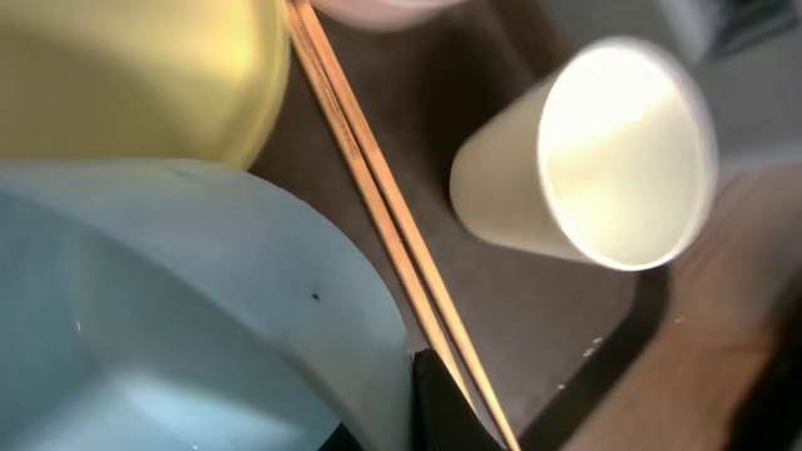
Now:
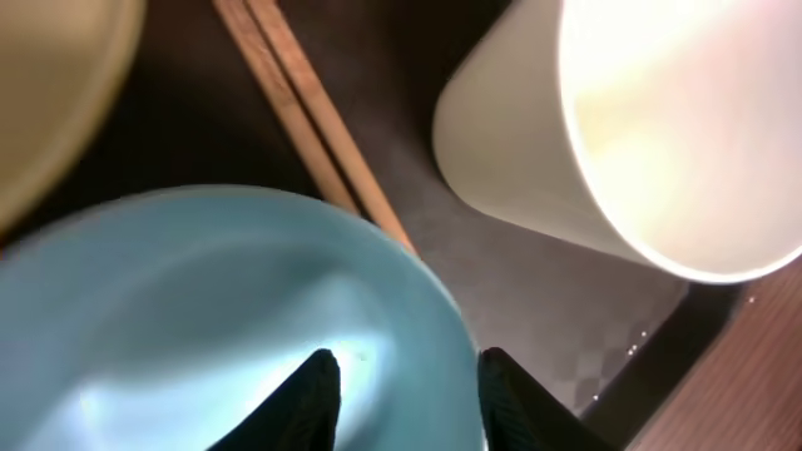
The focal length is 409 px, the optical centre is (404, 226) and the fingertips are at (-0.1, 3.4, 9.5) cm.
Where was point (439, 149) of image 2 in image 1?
[453, 192]
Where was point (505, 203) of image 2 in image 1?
[502, 228]
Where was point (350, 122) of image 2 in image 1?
[393, 170]
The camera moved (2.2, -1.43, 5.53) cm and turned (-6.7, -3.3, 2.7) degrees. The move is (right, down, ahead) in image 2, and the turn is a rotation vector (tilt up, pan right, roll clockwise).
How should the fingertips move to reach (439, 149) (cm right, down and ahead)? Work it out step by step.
In image 1: (453, 192)
Lens distortion: small
Without the rotation = (453, 192) rotated by (6.7, 3.3, -2.7) degrees = (475, 140)
Disparity in x = 475 − 439 = 36 px
Pixels from centre = 475 − 404 = 71 px
Depth = (focal length × move right − pixels from centre × move ahead) ÷ disparity = (409 × 2.2 − 71 × 5.53) ÷ 36 = (899.8 − 392.63) ÷ 36 = 507.17 ÷ 36 = 14.1 cm
Right of the camera = (x − centre x) × depth ÷ focal length = (439 − 404) × 14.1 ÷ 409 = 1.2 cm
Down from the camera = (y − centre y) × depth ÷ focal length = (149 − 226) × 14.1 ÷ 409 = -2.7 cm
From the fingertips = (right, down, depth) − fingertips = (1.2, -2.7, 14.1) − (-0.1, 3.4, 9.5) = (1.3, -6.1, 4.6) cm
Between the fingers? no
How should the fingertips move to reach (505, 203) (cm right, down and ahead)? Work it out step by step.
In image 1: (502, 228)
Lens distortion: small
Without the rotation = (502, 228) rotated by (6.7, 3.3, -2.7) degrees = (527, 174)
Disparity in y = 174 − 203 = -29 px
Pixels from centre = 174 − 226 = -52 px
Depth = (focal length × move down − pixels from centre × move ahead) ÷ disparity = (409 × (-1.43) − (-52) × 5.53) ÷ (-29) = (-584.87 − (-287.56)) ÷ (-29) = -297.31 ÷ (-29) = 10.3 cm
Right of the camera = (x − centre x) × depth ÷ focal length = (505 − 404) × 10.3 ÷ 409 = 2.5 cm
Down from the camera = (y − centre y) × depth ÷ focal length = (203 − 226) × 10.3 ÷ 409 = -0.6 cm
From the fingertips = (right, down, depth) − fingertips = (2.5, -0.6, 10.3) − (-0.1, 3.4, 9.5) = (2.6, -4.0, 0.8) cm
Between the fingers? no
